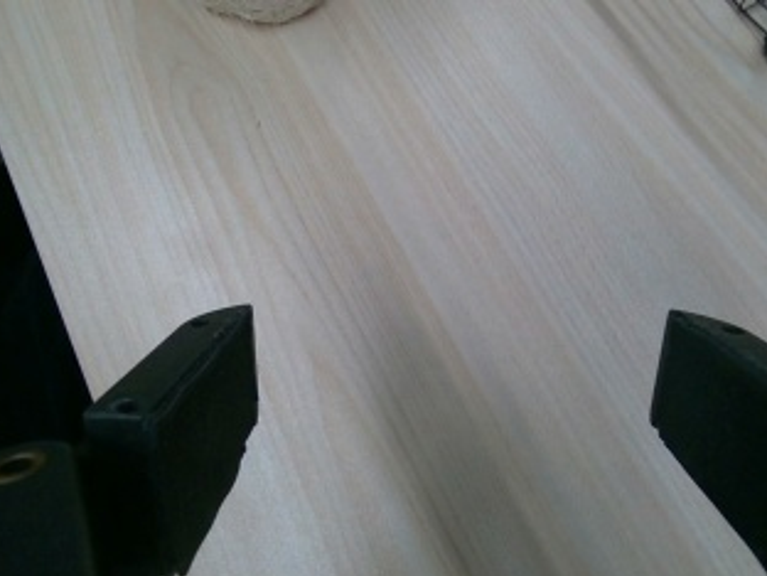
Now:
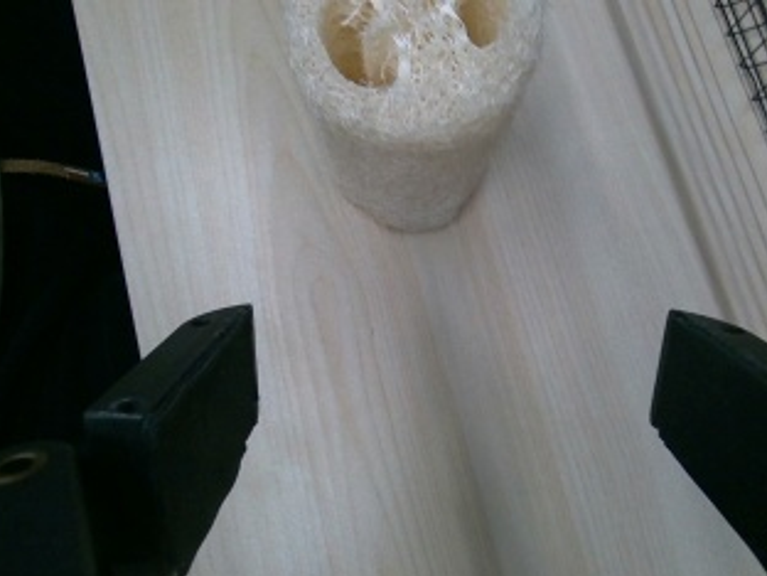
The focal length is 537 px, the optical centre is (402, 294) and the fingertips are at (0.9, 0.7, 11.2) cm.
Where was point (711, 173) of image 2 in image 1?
out of view
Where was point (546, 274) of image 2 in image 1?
[424, 29]
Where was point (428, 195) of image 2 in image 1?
out of view
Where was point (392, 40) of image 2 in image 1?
out of view
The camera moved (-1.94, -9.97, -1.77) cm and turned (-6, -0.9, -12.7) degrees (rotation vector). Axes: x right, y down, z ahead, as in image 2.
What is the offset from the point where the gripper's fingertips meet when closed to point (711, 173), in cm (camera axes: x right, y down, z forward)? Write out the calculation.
In image 1: out of view, so can't triangulate
Depth ≈ 19.4 cm
Right of the camera = (x - centre x) * depth / focal length = (711 - 402) * 19.4 / 537 = 11.2 cm
Down from the camera = (y - centre y) * depth / focal length = (173 - 294) * 19.4 / 537 = -4.4 cm
Offset = (right, down, depth) - fingertips = (11.2, -4.4, 19.4) - (0.9, 0.7, 11.2) = (10.3, -5.1, 8.2) cm
Between the fingers? no
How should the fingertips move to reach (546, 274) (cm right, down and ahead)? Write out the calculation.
In image 1: (424, 29)
Lens distortion: small
Without the rotation = (424, 29) rotated by (6, 0.9, 12.7) degrees = (502, -32)
Disparity in y = -32 - 274 = -306 px
Pixels from centre = -32 - 294 = -326 px
Depth = (focal length * move down - pixels from centre * move ahead) / disparity = (537 * (-9.97) - (-326) * (-1.77)) / (-306) = (-5353.89 - 577.02) / (-306) = -5930.91 / (-306) = 19.4 cm
Right of the camera = (x - centre x) * depth / focal length = (546 - 402) * 19.4 / 537 = 5.2 cm
Down from the camera = (y - centre y) * depth / focal length = (274 - 294) * 19.4 / 537 = -0.7 cm
Offset = (right, down, depth) - fingertips = (5.2, -0.7, 19.4) - (0.9, 0.7, 11.2) = (4.3, -1.4, 8.2) cm
Between the fingers? no
